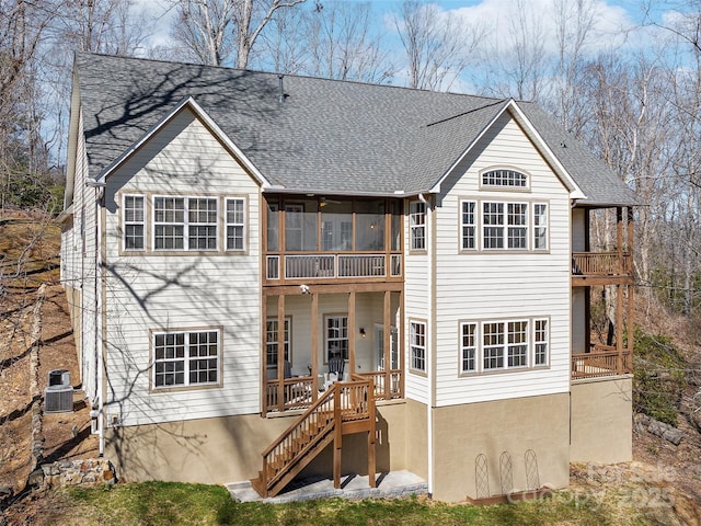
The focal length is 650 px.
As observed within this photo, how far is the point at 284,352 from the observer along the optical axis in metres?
18.7

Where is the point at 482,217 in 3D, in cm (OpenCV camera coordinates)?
(377, -130, 1861)

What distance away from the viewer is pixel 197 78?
69.5ft

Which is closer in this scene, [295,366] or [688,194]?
[295,366]

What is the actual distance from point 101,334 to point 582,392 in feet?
48.1

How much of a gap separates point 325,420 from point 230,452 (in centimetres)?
257

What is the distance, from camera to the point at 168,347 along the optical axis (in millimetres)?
16281

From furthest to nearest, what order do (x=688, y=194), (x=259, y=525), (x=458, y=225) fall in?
(x=688, y=194) → (x=458, y=225) → (x=259, y=525)

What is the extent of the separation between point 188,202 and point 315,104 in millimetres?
7318

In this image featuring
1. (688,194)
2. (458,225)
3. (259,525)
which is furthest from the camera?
(688,194)

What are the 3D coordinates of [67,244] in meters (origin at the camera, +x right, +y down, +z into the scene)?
(-12.91, -0.82, 29.73)

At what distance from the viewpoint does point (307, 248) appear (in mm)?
19125

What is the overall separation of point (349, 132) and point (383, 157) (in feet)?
5.47

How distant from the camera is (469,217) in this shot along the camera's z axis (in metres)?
18.5

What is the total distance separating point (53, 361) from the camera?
75.5ft

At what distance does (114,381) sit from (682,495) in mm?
16432

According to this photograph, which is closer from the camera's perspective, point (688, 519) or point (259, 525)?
point (259, 525)

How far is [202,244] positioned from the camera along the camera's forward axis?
16.8 meters

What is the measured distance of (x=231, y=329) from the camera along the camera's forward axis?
16953 millimetres

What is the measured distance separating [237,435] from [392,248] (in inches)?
273

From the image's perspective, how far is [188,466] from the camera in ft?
53.5

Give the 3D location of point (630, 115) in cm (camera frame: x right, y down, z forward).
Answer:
(1655, -871, 3856)

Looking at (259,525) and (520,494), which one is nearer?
(259,525)
